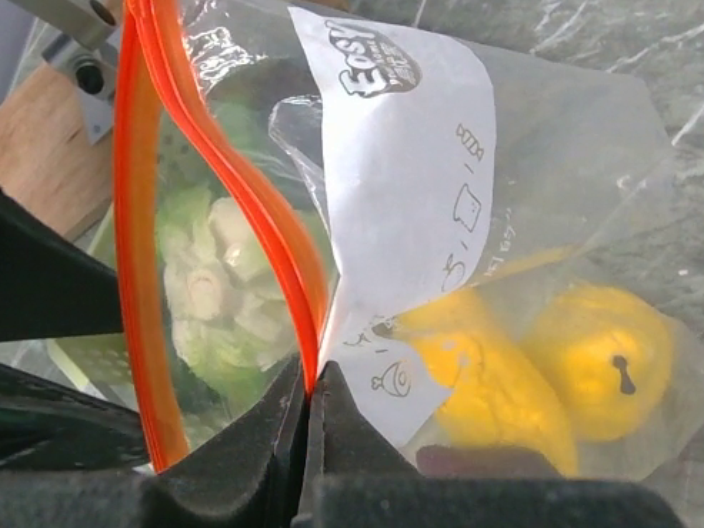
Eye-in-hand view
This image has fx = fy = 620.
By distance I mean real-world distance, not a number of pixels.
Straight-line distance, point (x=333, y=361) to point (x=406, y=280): 2.5 centimetres.
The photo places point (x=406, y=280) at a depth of 13.9 centimetres.
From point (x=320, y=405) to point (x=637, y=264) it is 28.7 centimetres.
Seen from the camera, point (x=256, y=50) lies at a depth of 14.9 centimetres.
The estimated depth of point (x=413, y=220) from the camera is 14.1 centimetres.
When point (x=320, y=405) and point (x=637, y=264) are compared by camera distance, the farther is point (x=637, y=264).
